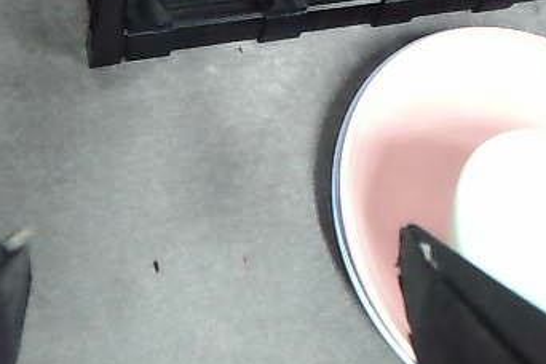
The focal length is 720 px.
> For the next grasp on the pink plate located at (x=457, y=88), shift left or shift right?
Right.
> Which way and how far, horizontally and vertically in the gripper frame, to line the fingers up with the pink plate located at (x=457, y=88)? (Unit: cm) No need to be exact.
Right: 13 cm, then down: 8 cm.
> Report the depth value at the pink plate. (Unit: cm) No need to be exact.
41 cm.
